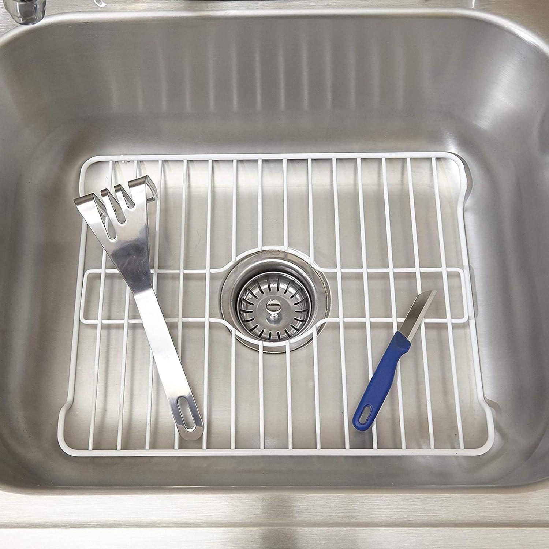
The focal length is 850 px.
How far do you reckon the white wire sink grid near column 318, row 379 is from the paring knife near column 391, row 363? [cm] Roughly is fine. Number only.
8
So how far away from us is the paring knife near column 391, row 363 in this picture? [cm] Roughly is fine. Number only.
83
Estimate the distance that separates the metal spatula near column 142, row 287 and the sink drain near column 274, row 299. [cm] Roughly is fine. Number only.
14
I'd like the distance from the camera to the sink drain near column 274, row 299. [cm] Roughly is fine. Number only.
91
